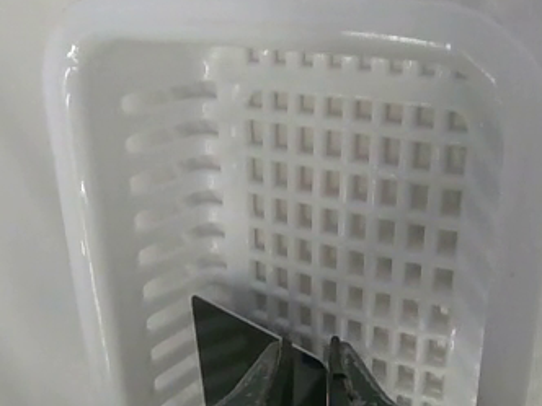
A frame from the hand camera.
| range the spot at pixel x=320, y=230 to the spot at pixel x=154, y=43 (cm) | 5.8 |
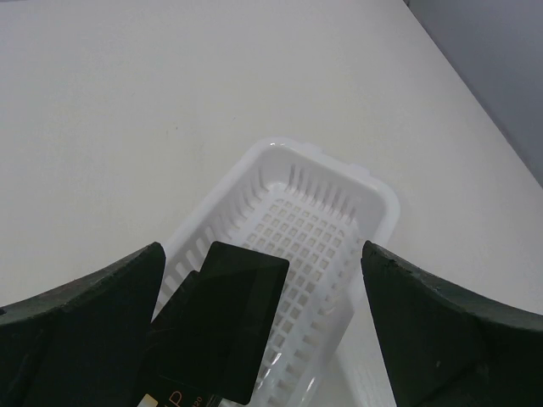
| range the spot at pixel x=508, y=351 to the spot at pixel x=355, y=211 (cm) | 18.0 |
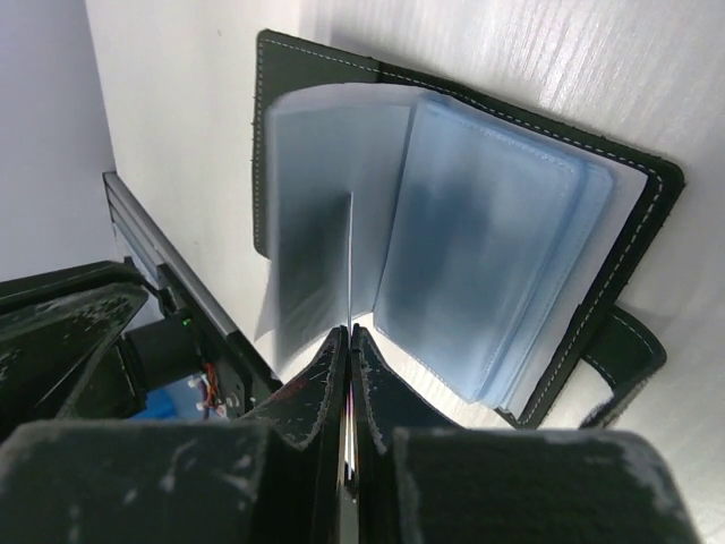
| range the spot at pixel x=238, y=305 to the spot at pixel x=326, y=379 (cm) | 27.4 |
